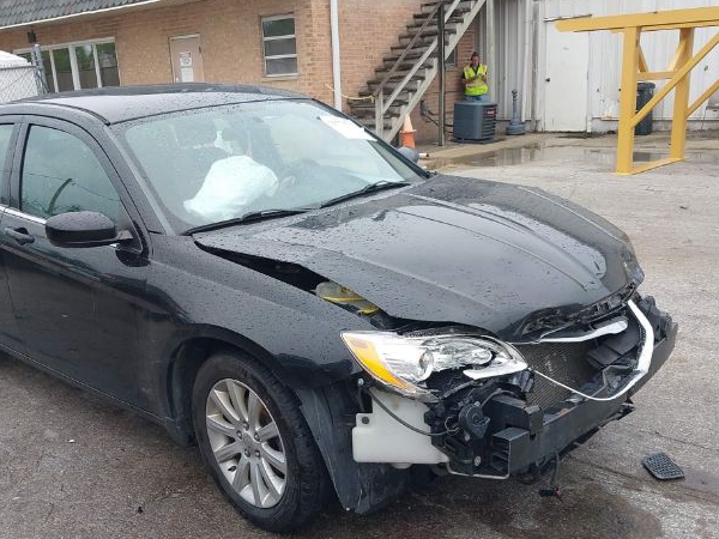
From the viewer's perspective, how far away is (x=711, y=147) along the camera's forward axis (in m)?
13.8

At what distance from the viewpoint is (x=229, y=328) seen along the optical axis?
301 centimetres

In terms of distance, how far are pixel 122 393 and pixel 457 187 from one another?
75.1 inches

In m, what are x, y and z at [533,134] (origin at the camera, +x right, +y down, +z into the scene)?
(3.75, -2.89, 17.87)

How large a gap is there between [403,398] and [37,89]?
13724mm

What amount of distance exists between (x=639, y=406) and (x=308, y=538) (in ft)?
6.43

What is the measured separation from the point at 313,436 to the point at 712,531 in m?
1.57

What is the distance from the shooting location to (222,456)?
3.32 m

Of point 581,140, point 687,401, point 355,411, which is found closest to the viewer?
point 355,411

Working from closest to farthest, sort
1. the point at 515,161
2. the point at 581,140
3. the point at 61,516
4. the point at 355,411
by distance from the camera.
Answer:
the point at 355,411
the point at 61,516
the point at 515,161
the point at 581,140

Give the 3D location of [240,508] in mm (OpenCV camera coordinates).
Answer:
(-490, 982, 3309)

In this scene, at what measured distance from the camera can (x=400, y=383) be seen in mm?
2703

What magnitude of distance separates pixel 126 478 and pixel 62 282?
3.18 ft

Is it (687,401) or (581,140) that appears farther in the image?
(581,140)

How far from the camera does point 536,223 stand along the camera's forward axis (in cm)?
353

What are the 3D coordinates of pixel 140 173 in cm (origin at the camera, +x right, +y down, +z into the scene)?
(-96, -42, 359)

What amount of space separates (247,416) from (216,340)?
12.6 inches

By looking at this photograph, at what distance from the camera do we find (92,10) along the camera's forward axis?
658 inches

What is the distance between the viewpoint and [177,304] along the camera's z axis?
3232mm

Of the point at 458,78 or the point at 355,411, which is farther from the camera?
the point at 458,78

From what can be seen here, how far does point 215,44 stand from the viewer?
16465mm

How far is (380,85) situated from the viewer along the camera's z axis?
1538 centimetres
